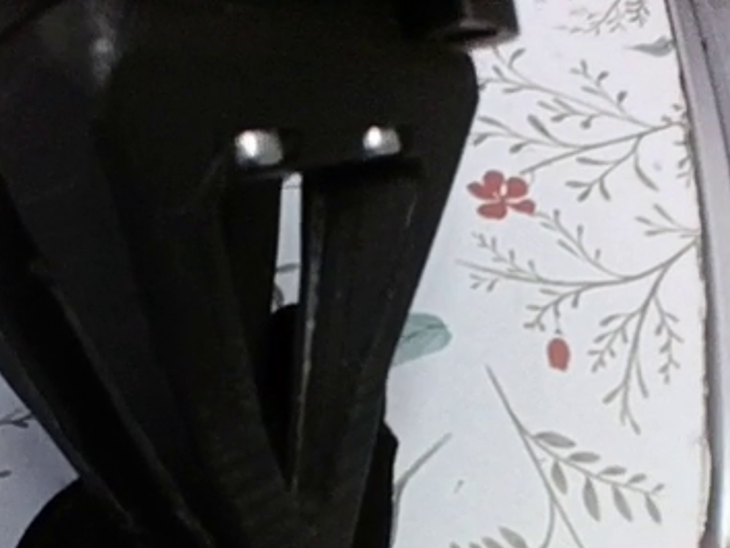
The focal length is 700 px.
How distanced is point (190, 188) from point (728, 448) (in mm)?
133

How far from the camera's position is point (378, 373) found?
0.094 metres

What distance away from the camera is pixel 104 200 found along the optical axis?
54 mm

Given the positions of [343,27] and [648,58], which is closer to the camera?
[343,27]

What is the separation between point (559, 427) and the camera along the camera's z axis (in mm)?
138

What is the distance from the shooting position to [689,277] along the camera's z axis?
0.170 metres

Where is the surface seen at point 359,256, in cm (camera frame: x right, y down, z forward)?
(-0.1, -0.2, 9.2)

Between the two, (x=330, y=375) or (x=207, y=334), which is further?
(x=330, y=375)

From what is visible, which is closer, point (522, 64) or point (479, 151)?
point (479, 151)

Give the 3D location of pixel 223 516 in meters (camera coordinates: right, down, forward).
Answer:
(-0.016, 0.027, 0.075)

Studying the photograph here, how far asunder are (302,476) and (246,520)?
1.4 centimetres

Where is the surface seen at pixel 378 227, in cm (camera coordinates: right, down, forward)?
(0.2, -0.6, 9.2)

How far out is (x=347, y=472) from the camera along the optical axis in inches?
3.62

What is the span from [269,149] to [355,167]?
0.088ft

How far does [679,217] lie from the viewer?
0.184 meters

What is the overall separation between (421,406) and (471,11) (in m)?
0.082

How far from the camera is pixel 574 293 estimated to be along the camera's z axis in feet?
0.531

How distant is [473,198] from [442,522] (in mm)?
86

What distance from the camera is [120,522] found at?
91 millimetres

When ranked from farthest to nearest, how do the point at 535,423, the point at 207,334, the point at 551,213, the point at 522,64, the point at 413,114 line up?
the point at 522,64 → the point at 551,213 → the point at 535,423 → the point at 413,114 → the point at 207,334

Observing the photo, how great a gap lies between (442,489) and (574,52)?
0.170 m

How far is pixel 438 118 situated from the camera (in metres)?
0.090

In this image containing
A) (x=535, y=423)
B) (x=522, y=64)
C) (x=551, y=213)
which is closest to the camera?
(x=535, y=423)
